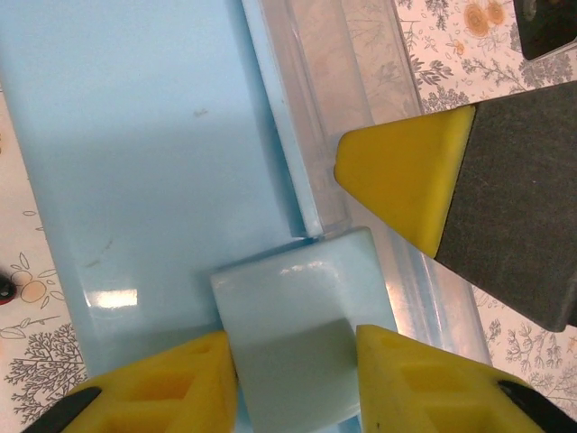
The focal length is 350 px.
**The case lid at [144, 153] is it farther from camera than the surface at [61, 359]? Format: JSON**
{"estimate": false}

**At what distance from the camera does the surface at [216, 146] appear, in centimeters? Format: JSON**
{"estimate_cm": 9.9}

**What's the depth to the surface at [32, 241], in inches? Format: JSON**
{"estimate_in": 8.0}

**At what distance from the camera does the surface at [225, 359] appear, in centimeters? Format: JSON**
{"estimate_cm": 7.9}

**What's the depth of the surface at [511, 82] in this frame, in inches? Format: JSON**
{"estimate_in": 16.5}

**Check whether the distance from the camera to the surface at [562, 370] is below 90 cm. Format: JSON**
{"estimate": true}

